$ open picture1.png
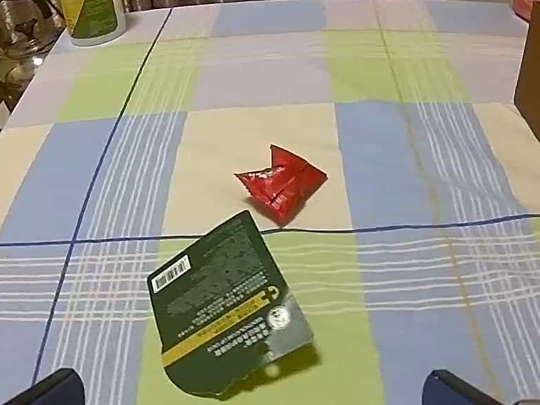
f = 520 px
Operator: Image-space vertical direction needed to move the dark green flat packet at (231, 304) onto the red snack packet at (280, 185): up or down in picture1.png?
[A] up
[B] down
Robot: [A]
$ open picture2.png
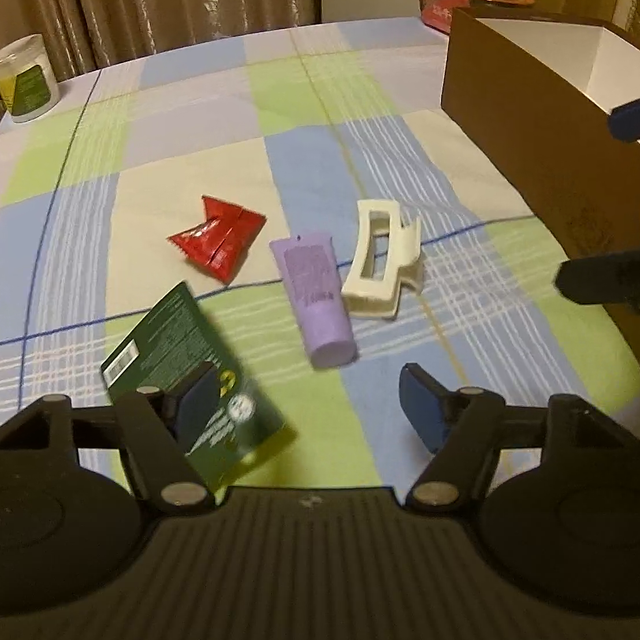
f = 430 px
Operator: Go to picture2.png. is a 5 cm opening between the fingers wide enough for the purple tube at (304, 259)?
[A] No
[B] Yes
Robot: [B]
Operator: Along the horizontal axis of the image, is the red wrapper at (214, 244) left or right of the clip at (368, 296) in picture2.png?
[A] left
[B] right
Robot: [A]
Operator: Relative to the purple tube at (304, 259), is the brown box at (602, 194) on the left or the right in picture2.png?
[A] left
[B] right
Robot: [B]
